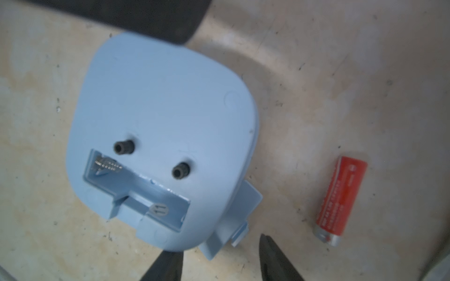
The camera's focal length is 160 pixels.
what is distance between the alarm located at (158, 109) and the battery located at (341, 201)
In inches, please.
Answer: 4.1 inches
